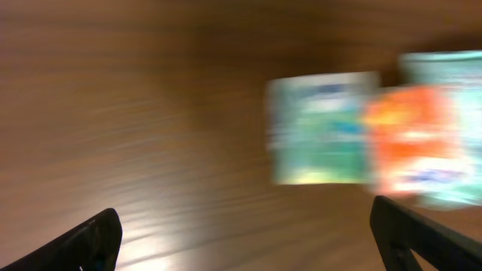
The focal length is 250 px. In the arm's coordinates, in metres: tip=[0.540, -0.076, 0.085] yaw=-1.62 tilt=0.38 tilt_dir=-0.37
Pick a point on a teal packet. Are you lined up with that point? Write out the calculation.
Teal packet: pixel (450, 68)
Spot straight below the gripper: (224, 173)
Gap right in the picture ~ 0.175 m
Gap up in the picture ~ 0.081 m
Picture right, in the arm's axes = (cos(yaw), sin(yaw)) = (cos(-1.62), sin(-1.62)) = (-0.049, -0.999)
Picture up, in the arm's axes = (-sin(yaw), cos(yaw)) = (0.999, -0.049)
Move = gap right * picture right + gap up * picture up = 0.175 * (-0.049, -0.999) + 0.081 * (0.999, -0.049) = (0.072, -0.179) m
New position = tip + move = (0.540, -0.076) + (0.072, -0.179) = (0.612, -0.255) m
Length of the move = sqrt(0.072**2 + (-0.179)**2) = 0.193 m
Lined up (within 0.02 m)? 0.193 >= 0.02, so no
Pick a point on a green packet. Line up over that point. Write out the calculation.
Green packet: pixel (317, 102)
Spot straight below the gripper: (224, 173)
Gap right in the picture ~ 0.068 m
Gap up in the picture ~ 0.053 m
Picture right, in the arm's axes = (cos(yaw), sin(yaw)) = (cos(-1.62), sin(-1.62)) = (-0.049, -0.999)
Picture up, in the arm's axes = (-sin(yaw), cos(yaw)) = (0.999, -0.049)
Move = gap right * picture right + gap up * picture up = 0.068 * (-0.049, -0.999) + 0.053 * (0.999, -0.049) = (0.050, -0.071) m
New position = tip + move = (0.540, -0.076) + (0.050, -0.071) = (0.590, -0.147) m
Length of the move = sqrt(0.050**2 + (-0.071)**2) = 0.087 m
Lined up before moving (within 0.02 m)? 0.087 >= 0.02, so no
